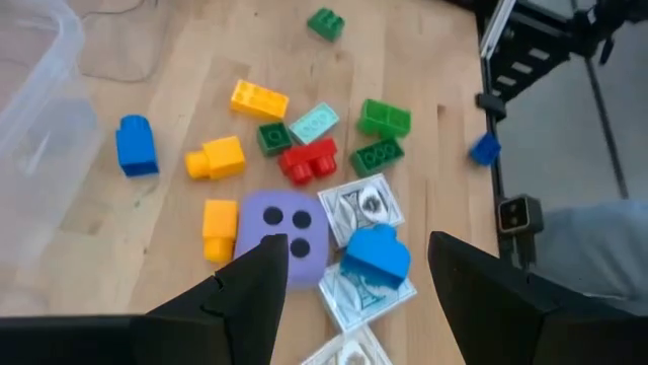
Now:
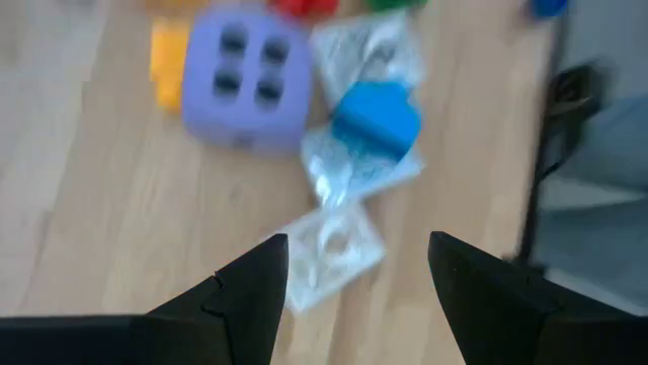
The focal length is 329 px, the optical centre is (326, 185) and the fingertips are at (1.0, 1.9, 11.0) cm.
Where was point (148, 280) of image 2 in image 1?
out of view
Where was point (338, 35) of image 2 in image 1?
[336, 197]
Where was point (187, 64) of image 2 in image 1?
[241, 234]
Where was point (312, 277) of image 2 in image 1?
out of view
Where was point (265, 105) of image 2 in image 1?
[298, 260]
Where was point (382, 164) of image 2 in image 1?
[383, 293]
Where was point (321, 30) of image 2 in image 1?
[323, 194]
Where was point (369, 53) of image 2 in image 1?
[360, 207]
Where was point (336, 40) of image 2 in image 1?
[335, 199]
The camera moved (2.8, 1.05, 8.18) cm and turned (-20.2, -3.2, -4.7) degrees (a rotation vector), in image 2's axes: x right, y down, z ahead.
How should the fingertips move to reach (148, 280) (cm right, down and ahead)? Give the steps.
Match in image 1: out of view, so can't triangulate
Depth ≈ 25.3 cm
Right of the camera = (x - centre x) * depth / focal length = (148 - 326) * 25.3 / 329 = -13.7 cm
Down from the camera = (y - centre y) * depth / focal length = (280 - 185) * 25.3 / 329 = 7.3 cm
From the fingertips = (right, down, depth) - fingertips = (-13.7, 7.3, 25.3) - (1.0, 1.9, 11.0) = (-14.7, 5.4, 14.3) cm
If I closed now, would that point be between the fingertips? no
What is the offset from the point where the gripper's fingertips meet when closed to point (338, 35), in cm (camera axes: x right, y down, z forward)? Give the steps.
Match in image 1: (336, 197)
Lens distortion: small
With the camera's turn undone = (336, 197) rotated by (20.2, 3.2, 4.7) degrees = (360, 79)
Disparity in y = 79 - 35 = 44 px
Pixels from centre = 79 - 185 = -106 px
Depth = (focal length * move down - pixels from centre * move ahead) / disparity = (329 * 1.05 - (-106) * 8.18) / 44 = (345.45 - (-867.08)) / 44 = 1212.53 / 44 = 27.6 cm
Right of the camera = (x - centre x) * depth / focal length = (338 - 326) * 27.6 / 329 = 1.0 cm
Down from the camera = (y - centre y) * depth / focal length = (35 - 185) * 27.6 / 329 = -12.6 cm
From the fingertips = (right, down, depth) - fingertips = (1.0, -12.6, 27.6) - (1.0, 1.9, 11.0) = (0.0, -14.5, 16.6) cm
If I closed now, would that point be between the fingertips? no
